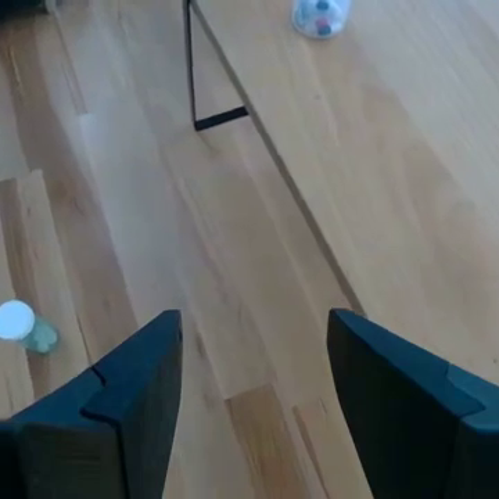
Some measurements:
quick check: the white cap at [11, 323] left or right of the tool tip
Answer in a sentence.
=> For alignment with the white cap at [11, 323], the direction of travel is left.
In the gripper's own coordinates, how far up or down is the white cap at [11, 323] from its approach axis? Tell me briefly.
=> Go 9.1 centimeters down.
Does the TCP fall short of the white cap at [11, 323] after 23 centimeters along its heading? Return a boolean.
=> false
